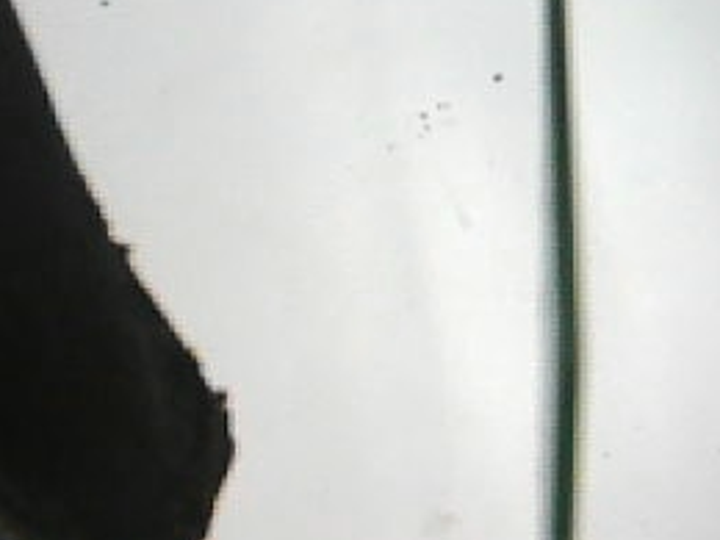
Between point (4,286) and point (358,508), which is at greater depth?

Point (358,508)

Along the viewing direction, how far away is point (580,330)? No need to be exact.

0.25 m

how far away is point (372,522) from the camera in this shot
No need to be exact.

0.25 m

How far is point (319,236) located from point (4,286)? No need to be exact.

0.17 m

